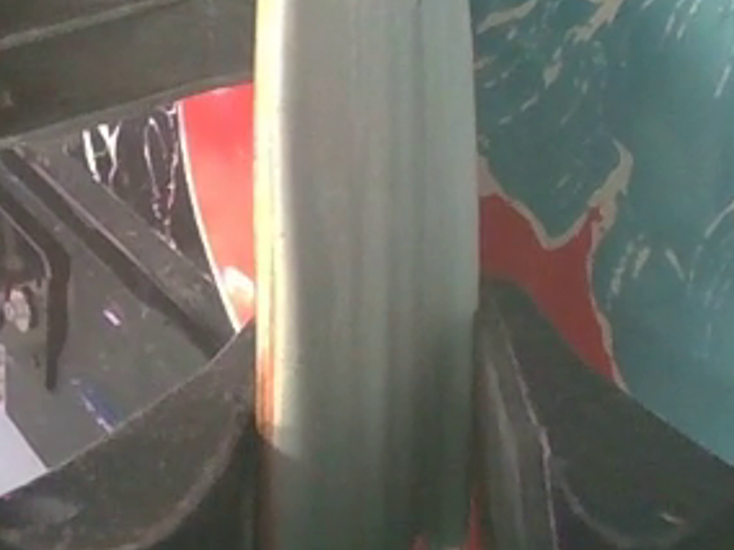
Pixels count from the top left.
What's the 3D distance point (236, 76) to point (476, 349)?
[A] 16.0 cm
[B] 28.7 cm
[C] 8.9 cm
[D] 4.9 cm
A
What distance separates point (63, 120) from point (595, 303)?
[A] 19.0 cm
[B] 12.3 cm
[C] 7.9 cm
B
Distance of point (6, 125) from the lens?
[A] 24.4 cm
[B] 50.1 cm
[C] 103.0 cm
A
What distance is point (569, 60) from the camera at?
[A] 11.5 cm
[B] 21.9 cm
B
From where this photo was taken, how far away is point (595, 303)?
[A] 22.7 cm
[B] 14.1 cm
A
Distance, point (569, 60) to point (6, 125)?
[A] 8.4 cm
[B] 12.1 cm
[C] 5.7 cm
[D] 17.7 cm
B
Seen from the camera, which is farther off, point (52, 94) or point (476, 349)?
[A] point (52, 94)
[B] point (476, 349)
A
